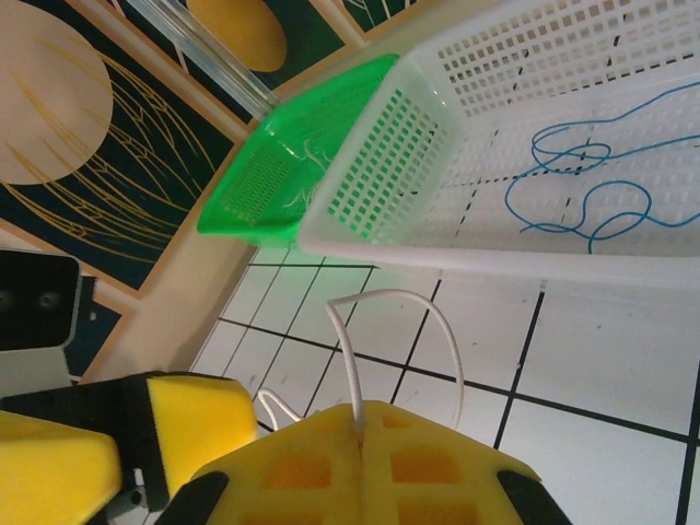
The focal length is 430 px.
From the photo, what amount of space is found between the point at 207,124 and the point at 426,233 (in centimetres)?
49.9

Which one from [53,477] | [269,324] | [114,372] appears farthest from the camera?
[114,372]

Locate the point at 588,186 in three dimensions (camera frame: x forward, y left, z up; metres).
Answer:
(0.337, -0.188, 0.063)

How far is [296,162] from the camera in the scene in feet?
2.55

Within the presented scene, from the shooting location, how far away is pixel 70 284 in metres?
0.19

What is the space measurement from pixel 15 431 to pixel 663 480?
0.28 meters

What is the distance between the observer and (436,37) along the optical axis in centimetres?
43.2

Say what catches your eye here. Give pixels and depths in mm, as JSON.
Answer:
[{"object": "white basket", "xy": [394, 164], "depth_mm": 453}]

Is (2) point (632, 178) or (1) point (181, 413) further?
(2) point (632, 178)

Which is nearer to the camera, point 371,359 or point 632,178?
point 632,178

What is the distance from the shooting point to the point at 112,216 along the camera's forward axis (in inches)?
26.03

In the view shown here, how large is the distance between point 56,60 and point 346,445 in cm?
75.8

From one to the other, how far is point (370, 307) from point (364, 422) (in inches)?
14.46

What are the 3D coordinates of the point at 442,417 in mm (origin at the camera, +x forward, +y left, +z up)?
(322, -69, -112)

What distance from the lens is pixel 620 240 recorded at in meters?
0.29

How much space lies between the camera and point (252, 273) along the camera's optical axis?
0.69 meters

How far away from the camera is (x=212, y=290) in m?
0.76

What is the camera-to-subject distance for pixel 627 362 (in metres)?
0.26
